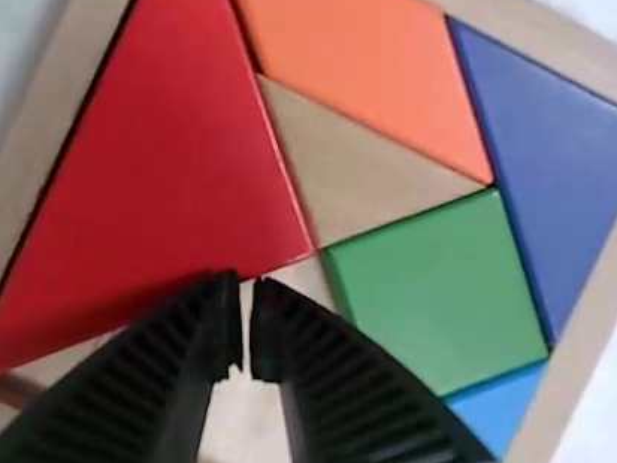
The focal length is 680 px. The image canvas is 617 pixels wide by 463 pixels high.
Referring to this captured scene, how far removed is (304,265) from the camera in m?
0.135

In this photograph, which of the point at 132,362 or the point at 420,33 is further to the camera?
the point at 420,33

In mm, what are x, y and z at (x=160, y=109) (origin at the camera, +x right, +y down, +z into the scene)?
(-27, -22, 120)

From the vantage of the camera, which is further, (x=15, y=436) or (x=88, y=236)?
(x=88, y=236)

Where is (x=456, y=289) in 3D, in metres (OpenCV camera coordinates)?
(0.028, 0.011, 0.133)

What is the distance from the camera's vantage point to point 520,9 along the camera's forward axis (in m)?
0.128

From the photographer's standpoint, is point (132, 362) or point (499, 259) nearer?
point (132, 362)

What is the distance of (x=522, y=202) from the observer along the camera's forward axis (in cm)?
13.3

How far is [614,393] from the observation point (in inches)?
5.85

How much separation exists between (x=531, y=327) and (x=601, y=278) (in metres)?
0.017

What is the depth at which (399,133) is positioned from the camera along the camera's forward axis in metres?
0.127

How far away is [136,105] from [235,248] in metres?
0.032

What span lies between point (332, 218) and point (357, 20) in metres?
0.037

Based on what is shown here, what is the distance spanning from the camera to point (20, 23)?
0.397ft

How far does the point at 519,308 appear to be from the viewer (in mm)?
136

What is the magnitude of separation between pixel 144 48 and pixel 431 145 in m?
0.056

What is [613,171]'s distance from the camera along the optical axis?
13.5 cm

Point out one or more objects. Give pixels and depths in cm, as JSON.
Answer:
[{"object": "red triangle", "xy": [159, 171], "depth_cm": 12.1}, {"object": "tray", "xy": [60, 96], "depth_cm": 11.8}]
